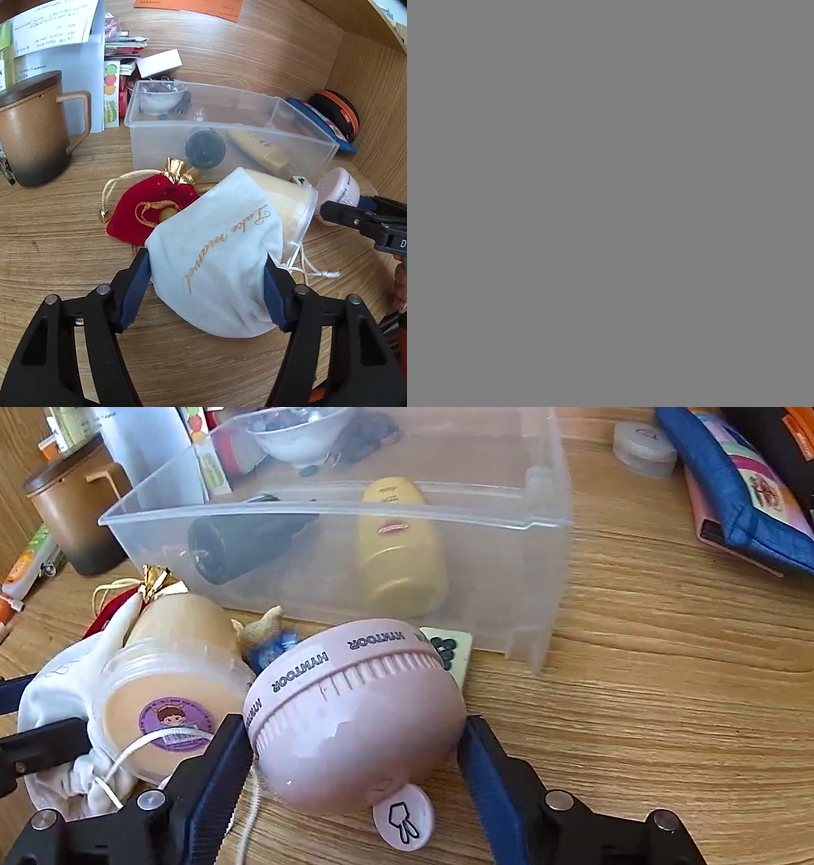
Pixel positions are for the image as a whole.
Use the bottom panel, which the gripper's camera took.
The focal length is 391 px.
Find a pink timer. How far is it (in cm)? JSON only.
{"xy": [352, 718], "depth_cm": 8.7}
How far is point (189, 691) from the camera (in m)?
0.121
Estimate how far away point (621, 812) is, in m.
0.106
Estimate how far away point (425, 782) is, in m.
0.136
